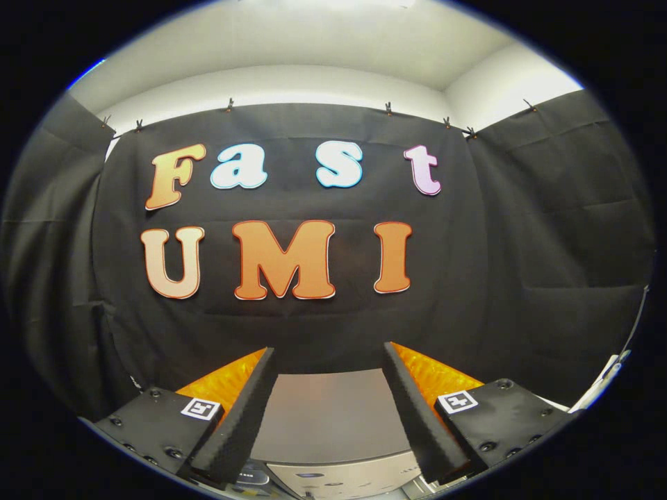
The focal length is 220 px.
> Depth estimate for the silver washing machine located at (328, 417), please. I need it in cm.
Around 31.2 cm
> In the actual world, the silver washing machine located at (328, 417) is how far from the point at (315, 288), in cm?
Around 56.3 cm
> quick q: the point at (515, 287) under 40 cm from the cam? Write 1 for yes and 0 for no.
0
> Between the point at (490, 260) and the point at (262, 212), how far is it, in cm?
Around 116.0 cm
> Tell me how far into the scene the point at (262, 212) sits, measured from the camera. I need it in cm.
Around 82.3 cm
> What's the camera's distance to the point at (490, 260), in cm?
Around 99.8 cm
